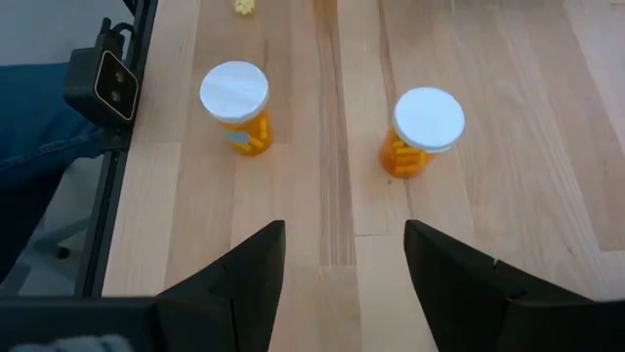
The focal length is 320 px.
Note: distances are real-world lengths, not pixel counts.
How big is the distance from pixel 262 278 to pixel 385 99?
240mm

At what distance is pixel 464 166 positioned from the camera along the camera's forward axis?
261mm

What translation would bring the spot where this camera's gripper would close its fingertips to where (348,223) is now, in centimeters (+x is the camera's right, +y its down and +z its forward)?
(1.6, 1.7, 13.5)

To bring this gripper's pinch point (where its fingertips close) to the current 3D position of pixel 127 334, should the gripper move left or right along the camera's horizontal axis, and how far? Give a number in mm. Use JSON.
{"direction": "left", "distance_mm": 32}

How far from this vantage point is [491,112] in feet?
0.92

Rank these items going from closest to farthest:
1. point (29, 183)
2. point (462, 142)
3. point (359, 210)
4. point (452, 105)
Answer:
point (452, 105) < point (359, 210) < point (462, 142) < point (29, 183)

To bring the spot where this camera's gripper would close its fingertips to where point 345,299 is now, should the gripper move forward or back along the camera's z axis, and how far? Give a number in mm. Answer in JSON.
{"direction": "forward", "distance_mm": 116}

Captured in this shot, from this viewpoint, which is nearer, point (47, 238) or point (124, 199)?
point (124, 199)

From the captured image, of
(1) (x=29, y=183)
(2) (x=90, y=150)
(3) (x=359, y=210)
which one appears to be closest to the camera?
(3) (x=359, y=210)

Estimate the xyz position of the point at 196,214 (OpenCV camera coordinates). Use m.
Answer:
(-0.091, 0.029, 0.247)

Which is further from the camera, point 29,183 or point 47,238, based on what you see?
point 47,238

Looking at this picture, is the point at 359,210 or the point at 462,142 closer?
the point at 359,210

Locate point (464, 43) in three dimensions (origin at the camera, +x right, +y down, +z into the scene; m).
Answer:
(0.146, -0.130, 0.305)

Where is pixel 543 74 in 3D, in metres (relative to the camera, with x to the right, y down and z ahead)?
(0.214, -0.096, 0.293)

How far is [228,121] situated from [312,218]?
3.74 inches

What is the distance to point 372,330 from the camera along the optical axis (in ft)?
0.72

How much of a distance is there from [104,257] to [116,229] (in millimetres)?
22

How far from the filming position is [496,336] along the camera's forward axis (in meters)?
0.06

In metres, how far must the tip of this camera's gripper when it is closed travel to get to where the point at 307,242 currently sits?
0.14

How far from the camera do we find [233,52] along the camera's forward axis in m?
0.30

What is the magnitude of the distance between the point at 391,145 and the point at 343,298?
11.6cm

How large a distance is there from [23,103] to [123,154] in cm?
40.0

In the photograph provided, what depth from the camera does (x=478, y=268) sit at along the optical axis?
70 millimetres

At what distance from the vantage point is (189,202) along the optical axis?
0.25 meters

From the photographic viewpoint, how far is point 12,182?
55.8cm

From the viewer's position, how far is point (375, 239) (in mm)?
240

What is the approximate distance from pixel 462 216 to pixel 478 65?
0.15 m
